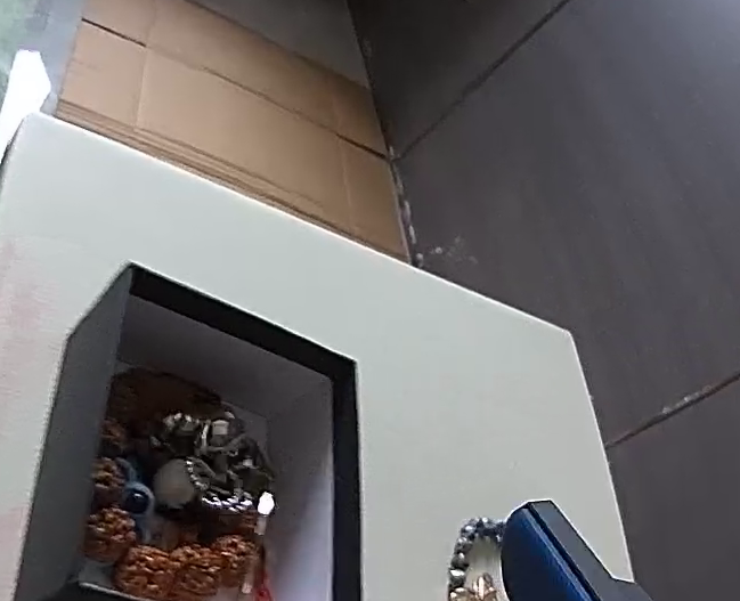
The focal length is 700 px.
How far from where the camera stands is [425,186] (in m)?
1.34

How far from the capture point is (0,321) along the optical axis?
9.60 inches

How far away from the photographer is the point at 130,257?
1.002 feet

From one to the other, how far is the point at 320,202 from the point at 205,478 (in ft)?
3.29

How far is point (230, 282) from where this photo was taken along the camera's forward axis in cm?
34.1

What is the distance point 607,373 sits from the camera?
916 millimetres

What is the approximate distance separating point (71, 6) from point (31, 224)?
99.1 centimetres

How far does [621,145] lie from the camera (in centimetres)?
99.6

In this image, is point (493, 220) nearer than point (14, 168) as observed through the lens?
No

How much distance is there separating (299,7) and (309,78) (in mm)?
299

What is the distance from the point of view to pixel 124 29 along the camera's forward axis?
1.13 m

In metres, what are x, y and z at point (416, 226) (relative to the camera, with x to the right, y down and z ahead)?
(0.090, -0.139, 1.321)

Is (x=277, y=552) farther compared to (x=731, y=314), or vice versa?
(x=731, y=314)

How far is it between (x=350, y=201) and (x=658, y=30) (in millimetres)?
629

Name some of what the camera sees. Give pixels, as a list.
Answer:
- small beaded bracelet (485, 591)

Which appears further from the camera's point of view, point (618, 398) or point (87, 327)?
point (618, 398)

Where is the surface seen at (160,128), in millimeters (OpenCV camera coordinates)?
(-324, -274, 1046)

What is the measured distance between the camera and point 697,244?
33.80 inches
